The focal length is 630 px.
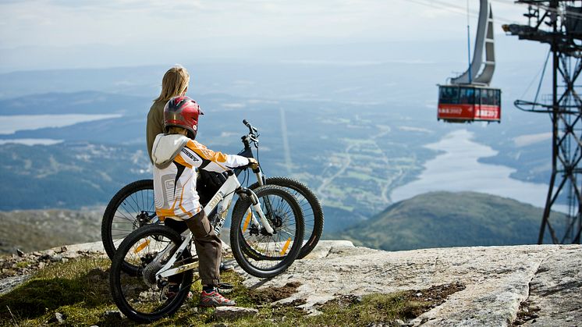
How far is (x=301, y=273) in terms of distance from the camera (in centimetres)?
1031

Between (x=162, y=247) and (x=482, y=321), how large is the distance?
450 centimetres

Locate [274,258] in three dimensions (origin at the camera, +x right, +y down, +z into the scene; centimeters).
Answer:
(-28, 159, 1058)

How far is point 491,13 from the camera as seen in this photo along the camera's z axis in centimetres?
5853

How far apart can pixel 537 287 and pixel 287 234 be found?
13.0ft

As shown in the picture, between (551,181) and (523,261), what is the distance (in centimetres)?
4013

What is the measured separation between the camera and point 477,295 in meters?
8.15

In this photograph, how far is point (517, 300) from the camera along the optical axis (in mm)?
7801

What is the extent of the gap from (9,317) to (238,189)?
12.6 ft

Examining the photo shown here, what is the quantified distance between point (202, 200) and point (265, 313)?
2.07 m

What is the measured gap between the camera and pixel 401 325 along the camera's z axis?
7.64m

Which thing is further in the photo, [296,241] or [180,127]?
[296,241]

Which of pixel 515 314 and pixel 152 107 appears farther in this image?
pixel 152 107

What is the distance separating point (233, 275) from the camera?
10570 millimetres

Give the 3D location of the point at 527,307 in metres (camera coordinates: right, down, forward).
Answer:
(2.86, 1.73, 7.66)

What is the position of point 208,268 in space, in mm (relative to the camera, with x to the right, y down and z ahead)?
(-1167, 1482, 8992)

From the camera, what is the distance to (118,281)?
27.4 feet

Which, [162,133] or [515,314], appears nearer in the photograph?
[515,314]

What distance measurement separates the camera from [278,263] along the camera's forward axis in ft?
34.2

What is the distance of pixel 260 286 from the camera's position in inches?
391

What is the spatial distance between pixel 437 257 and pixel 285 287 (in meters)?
2.59
